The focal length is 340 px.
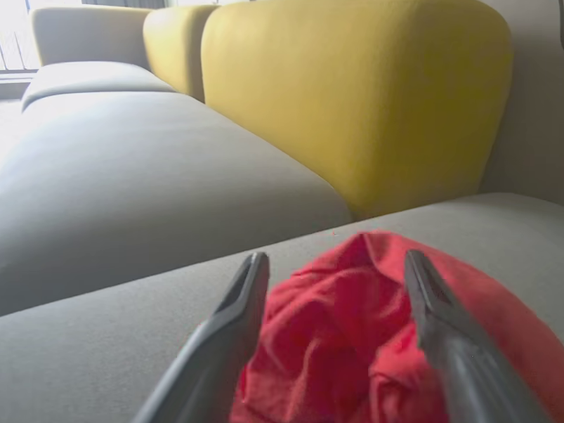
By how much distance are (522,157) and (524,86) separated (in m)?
0.138

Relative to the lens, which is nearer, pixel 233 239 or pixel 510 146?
pixel 233 239

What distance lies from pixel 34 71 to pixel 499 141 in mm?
3737

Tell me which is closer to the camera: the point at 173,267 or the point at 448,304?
the point at 448,304

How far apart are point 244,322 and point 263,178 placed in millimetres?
549

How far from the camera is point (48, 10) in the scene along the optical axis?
2.261 m

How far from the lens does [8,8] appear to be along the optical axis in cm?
302.1

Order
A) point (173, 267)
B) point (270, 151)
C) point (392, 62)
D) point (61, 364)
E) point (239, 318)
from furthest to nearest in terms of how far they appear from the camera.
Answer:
point (270, 151) > point (392, 62) > point (173, 267) > point (61, 364) > point (239, 318)

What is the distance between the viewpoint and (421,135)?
1.913 ft

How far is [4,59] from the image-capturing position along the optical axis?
3128 millimetres

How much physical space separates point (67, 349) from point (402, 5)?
613 mm

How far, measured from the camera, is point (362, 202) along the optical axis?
0.657 meters

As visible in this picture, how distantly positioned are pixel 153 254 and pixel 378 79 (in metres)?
0.440

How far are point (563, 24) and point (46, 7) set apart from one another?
2.709 metres

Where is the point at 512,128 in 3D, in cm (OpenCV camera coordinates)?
(47.5, -17.4, 65.6)

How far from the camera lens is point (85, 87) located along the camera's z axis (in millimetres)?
1474

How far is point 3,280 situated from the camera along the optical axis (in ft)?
1.403

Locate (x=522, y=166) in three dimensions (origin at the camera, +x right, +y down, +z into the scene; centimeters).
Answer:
(49.5, -9.7, 65.0)

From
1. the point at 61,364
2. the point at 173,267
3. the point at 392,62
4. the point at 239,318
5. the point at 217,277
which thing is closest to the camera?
the point at 239,318

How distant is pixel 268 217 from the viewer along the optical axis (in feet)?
1.834

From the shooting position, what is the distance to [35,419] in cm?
20.9

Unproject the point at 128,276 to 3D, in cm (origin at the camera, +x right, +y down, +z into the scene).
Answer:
(-19.6, 8.5, 47.0)
